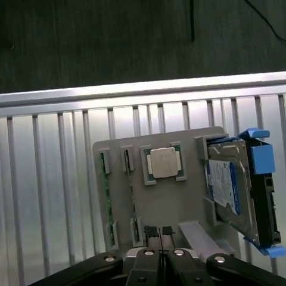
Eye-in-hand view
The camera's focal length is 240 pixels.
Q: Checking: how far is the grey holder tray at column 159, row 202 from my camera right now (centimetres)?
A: 36.0 centimetres
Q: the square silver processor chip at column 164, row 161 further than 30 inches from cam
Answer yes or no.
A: no
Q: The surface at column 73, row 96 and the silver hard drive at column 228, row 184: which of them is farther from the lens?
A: the surface at column 73, row 96
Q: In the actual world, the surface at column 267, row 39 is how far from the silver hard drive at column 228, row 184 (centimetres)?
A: 133.0 centimetres
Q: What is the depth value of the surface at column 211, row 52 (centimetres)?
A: 126.3 centimetres
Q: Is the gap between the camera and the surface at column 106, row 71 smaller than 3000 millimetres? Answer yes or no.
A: yes
